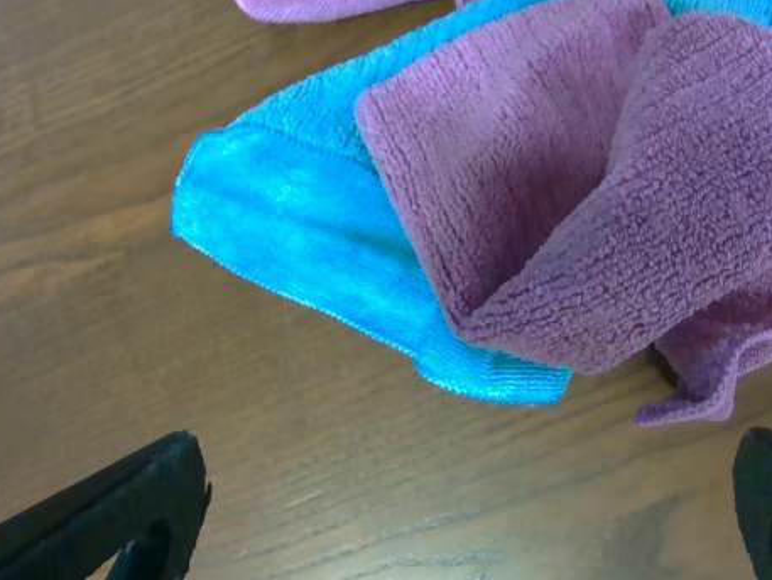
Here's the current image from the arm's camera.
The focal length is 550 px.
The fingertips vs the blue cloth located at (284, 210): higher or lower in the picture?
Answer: Lower.
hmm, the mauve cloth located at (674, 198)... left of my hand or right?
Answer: Right.
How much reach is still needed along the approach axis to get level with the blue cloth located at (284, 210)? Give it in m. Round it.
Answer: 0.16 meters.
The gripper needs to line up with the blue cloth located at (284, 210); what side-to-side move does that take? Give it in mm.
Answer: 79 millimeters left.
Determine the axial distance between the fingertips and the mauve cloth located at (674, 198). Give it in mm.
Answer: 67 millimeters.
